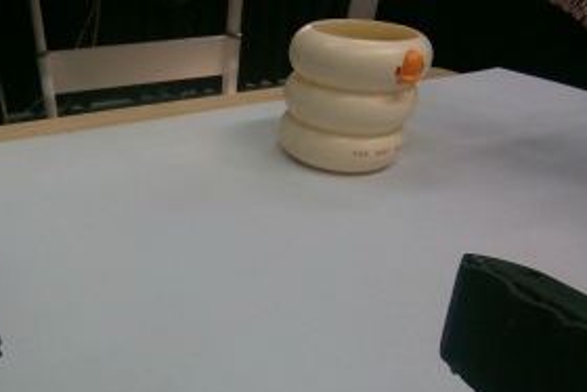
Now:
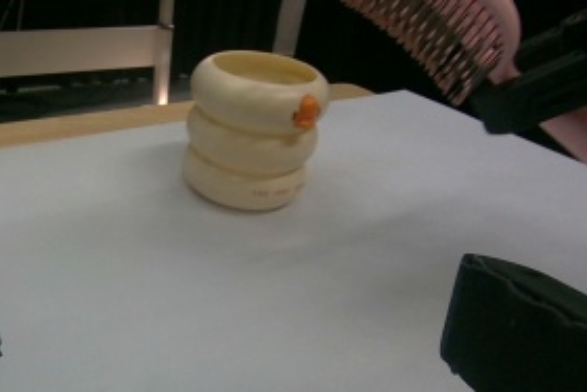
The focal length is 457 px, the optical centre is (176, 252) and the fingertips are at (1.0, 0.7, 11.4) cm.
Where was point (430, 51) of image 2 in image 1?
out of view
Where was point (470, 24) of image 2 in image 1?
out of view
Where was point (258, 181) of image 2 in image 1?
[359, 141]
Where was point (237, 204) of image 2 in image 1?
[336, 167]
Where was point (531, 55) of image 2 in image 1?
out of view
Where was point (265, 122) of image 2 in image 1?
[366, 80]
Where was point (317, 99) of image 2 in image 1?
[421, 54]
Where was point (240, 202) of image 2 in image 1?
[339, 164]
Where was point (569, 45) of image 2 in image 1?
out of view
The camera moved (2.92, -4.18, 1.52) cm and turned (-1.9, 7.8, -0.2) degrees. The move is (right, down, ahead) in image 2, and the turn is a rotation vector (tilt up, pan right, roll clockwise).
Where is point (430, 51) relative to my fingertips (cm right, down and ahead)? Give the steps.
Same point in image 1: out of view, so can't triangulate
Depth by eye: about 20.7 cm
Right of the camera: about 11.7 cm
Down from the camera: about -9.2 cm
Offset = (right, down, depth) - fingertips = (11.7, -9.2, 20.7) - (1.0, 0.7, 11.4) = (10.7, -9.9, 9.3) cm
If I closed now, would that point be between the fingertips? no
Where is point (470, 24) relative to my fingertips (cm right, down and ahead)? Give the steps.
Same point in image 1: out of view, so can't triangulate
Depth by eye: about 18.9 cm
Right of the camera: about 12.3 cm
Down from the camera: about -9.6 cm
Offset = (right, down, depth) - fingertips = (12.3, -9.6, 18.9) - (1.0, 0.7, 11.4) = (11.3, -10.3, 7.5) cm
If I closed now, would that point be between the fingertips? no
